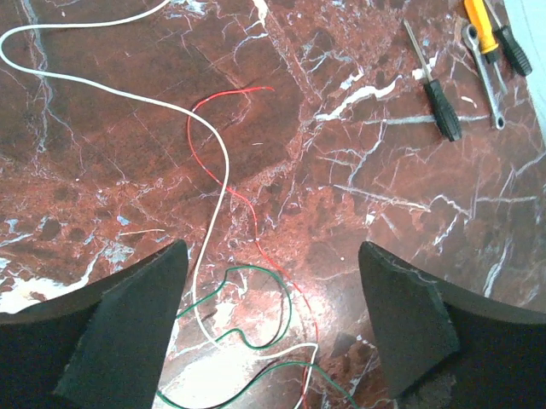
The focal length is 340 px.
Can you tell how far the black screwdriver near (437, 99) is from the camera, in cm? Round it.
37

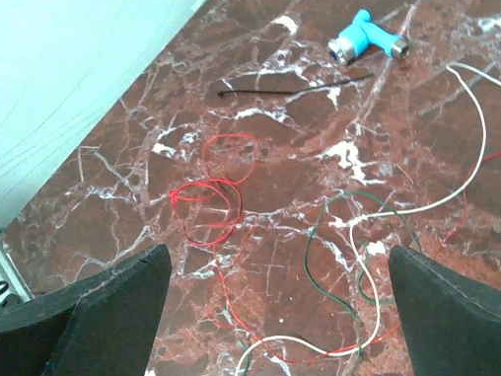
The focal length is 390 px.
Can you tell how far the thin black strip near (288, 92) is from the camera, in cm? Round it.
55

